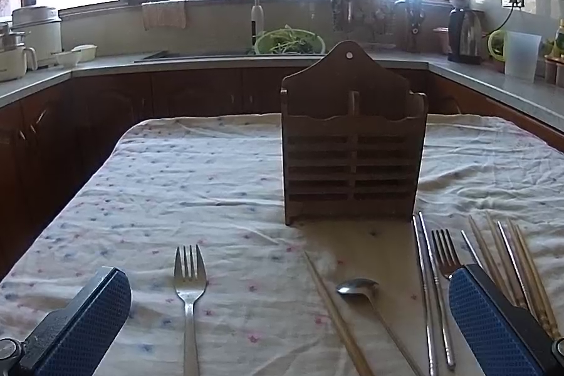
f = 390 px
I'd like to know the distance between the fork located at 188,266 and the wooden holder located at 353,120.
8.0 in
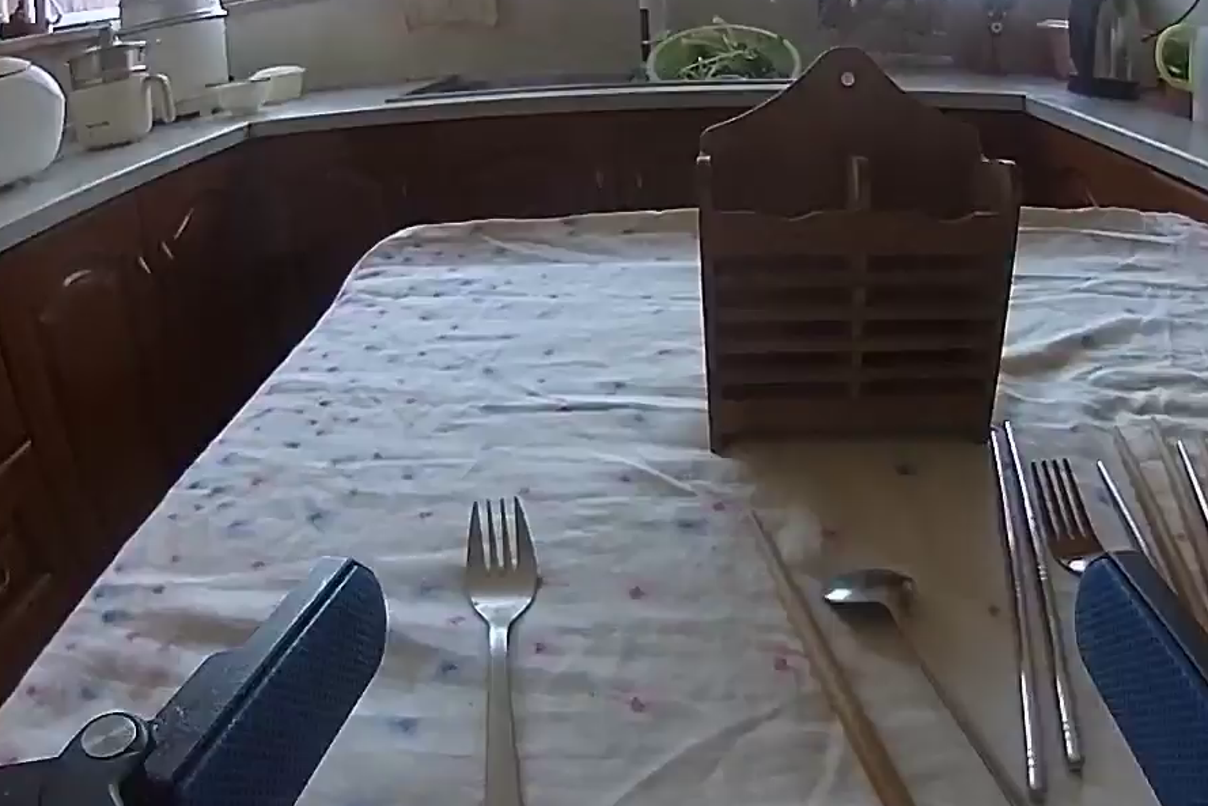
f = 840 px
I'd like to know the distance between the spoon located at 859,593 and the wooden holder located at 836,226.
6.1 in
